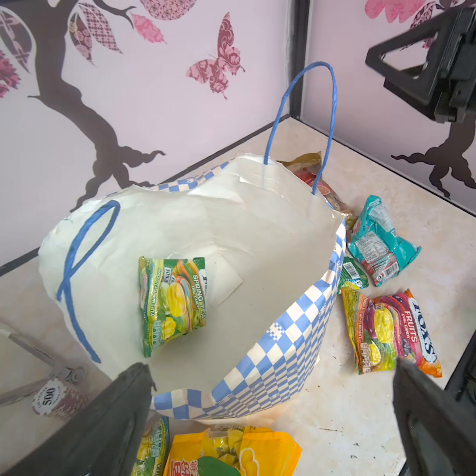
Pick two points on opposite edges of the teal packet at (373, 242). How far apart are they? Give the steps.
Physical span ≈ 10.3 cm
Edges: (356, 258), (393, 226)
Apparent span = √((393 - 356)² + (258 - 226)²) = 49 px
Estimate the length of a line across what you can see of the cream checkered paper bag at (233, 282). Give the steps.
Physical span ≈ 24.8 cm
Edges: (80, 343), (344, 238)
Apparent span = √((344 - 80)² + (343 - 238)²) = 284 px
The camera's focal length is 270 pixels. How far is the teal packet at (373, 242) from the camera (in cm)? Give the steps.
Depth = focal length × physical span / apparent span = 270 × 10.3 / 49 = 56.8 cm
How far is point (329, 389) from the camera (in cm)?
41.7
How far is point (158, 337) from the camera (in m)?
0.395
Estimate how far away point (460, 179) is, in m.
0.693
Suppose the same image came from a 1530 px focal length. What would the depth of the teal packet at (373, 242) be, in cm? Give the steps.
Depth = focal length × physical span / apparent span = 1530 × 10.3 / 49 = 321.6 cm
